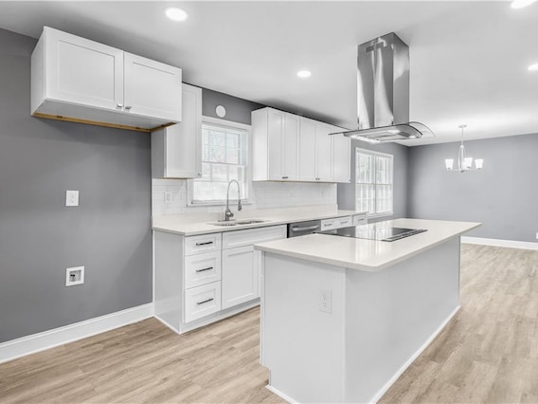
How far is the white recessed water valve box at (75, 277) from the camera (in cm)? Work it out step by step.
Opposite edges: (75, 266), (75, 285)
Actual size: about 15.5 cm
Size in the image = 285 - 266 = 19 px
Focal length: about 310 px
Depth = focal length * actual size / size in the image = 310 * 15.5 / 19 = 252.9 cm
